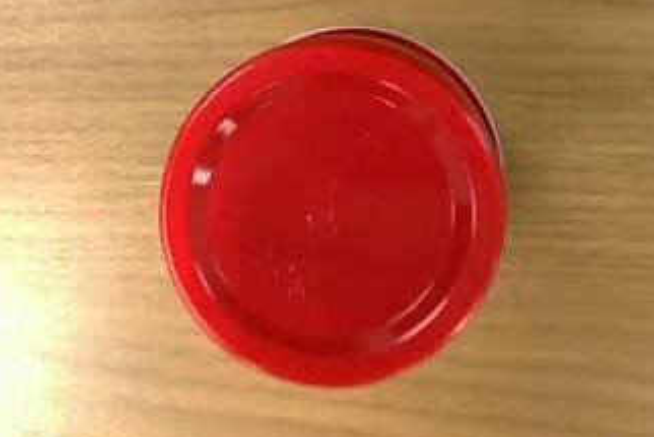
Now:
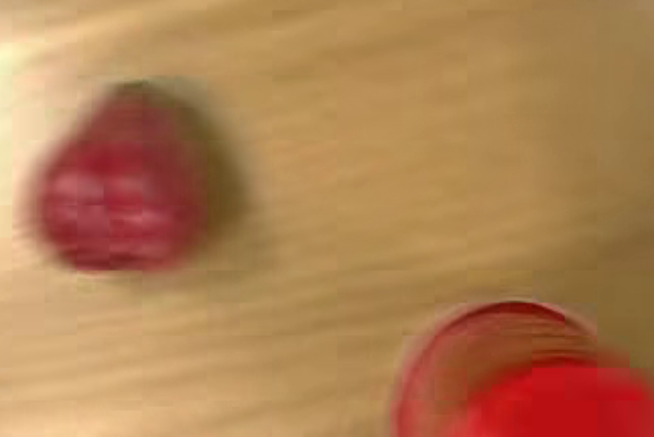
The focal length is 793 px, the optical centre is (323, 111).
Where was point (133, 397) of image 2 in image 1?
[277, 436]
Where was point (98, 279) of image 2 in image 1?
hidden
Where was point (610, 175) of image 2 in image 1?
out of view
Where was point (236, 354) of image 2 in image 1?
[419, 426]
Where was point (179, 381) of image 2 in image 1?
[340, 435]
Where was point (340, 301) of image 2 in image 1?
[567, 403]
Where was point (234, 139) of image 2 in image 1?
hidden
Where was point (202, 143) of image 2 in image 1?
hidden
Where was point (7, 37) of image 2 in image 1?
out of view
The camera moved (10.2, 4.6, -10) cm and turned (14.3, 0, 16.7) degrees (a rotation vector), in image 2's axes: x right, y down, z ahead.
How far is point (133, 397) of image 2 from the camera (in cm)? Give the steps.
In image 1: (277, 436)
Lens distortion: small
Without the rotation = (277, 436) rotated by (-14.3, 0, -16.7) degrees = (412, 696)
Shift in y = 696 - 397 = 299 px
Pixels from centre = 696 - 111 = 585 px
Depth = (focal length × move down - pixels from centre × move ahead) / shift = (793 × 4.6 - 585 × (-10)) / 299 = (3647.8 - (-5850)) / 299 = 9497.8 / 299 = 31.8 cm
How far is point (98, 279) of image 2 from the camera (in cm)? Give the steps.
In image 1: hidden, so can't triangulate
Depth ≈ 33.1 cm
